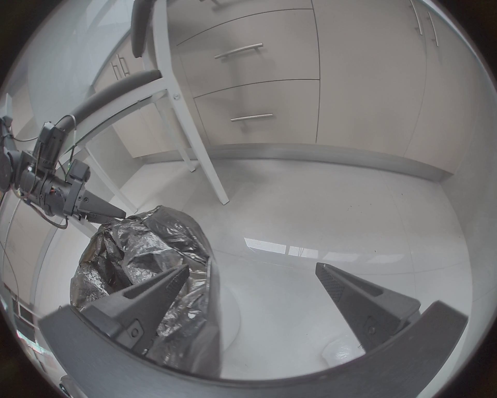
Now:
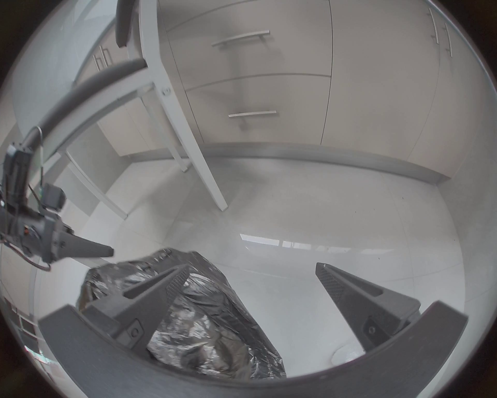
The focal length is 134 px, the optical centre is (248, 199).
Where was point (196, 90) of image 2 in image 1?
[203, 97]
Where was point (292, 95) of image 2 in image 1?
[286, 99]
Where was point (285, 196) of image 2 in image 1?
[283, 192]
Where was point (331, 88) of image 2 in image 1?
[321, 90]
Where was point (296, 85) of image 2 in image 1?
[290, 90]
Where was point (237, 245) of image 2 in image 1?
[235, 234]
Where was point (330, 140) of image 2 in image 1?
[325, 139]
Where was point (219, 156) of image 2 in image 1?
[224, 158]
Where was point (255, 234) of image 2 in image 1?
[253, 225]
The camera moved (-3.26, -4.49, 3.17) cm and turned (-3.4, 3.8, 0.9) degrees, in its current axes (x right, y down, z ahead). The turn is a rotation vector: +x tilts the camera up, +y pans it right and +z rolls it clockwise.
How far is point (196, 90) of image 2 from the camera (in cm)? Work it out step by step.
Same point in image 1: (203, 97)
Lens distortion: too large to triangulate
Depth by eye: about 35.2 cm
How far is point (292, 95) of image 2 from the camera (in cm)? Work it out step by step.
Same point in image 1: (286, 99)
Lens distortion: too large to triangulate
Depth by eye: about 31.7 cm
